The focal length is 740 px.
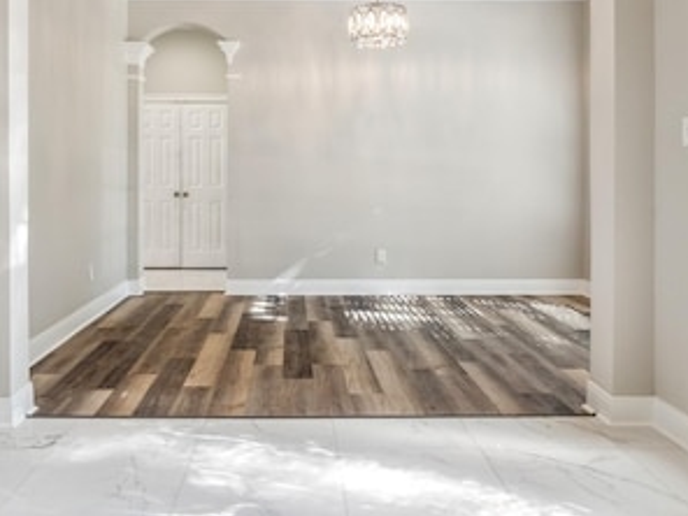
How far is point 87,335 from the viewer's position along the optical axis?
5312 mm

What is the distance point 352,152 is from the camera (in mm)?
7013

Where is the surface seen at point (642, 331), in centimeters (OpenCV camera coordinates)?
(137, 32, 357)

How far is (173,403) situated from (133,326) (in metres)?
2.07

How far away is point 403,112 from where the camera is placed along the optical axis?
7.00m

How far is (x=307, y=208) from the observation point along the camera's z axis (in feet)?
23.2

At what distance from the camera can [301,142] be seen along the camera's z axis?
22.8ft

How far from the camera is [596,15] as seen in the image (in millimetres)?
3597

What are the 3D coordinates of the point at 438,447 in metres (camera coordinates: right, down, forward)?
(0.39, 0.78, 3.25)

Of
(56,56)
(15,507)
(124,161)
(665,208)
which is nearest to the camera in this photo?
(15,507)

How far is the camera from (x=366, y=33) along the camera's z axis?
5.65 metres

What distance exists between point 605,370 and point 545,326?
217 centimetres

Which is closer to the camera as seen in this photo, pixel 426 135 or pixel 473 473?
pixel 473 473

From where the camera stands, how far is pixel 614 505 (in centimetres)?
274

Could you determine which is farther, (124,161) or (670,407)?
(124,161)

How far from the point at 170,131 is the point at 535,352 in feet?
17.9

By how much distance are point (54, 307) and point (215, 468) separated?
246cm

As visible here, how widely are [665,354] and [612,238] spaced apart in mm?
554

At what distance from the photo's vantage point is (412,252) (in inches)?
283

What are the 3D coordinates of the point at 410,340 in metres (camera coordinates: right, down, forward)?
(0.45, 0.56, 5.31)

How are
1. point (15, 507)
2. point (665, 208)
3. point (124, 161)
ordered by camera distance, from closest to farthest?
point (15, 507), point (665, 208), point (124, 161)

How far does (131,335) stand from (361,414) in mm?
2345

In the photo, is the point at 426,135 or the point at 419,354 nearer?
the point at 419,354
